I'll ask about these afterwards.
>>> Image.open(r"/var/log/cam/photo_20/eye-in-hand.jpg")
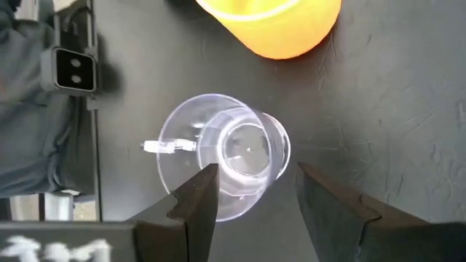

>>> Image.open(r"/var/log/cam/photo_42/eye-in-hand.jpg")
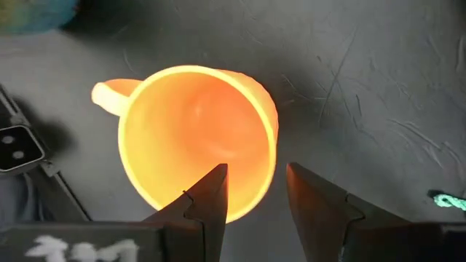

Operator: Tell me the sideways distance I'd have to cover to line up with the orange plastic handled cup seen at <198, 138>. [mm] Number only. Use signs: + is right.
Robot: -39
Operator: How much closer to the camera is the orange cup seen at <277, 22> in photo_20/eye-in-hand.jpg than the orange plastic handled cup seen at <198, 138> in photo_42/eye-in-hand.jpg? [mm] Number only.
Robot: 62
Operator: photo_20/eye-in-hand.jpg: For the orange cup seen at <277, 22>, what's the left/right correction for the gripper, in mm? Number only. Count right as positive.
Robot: 12
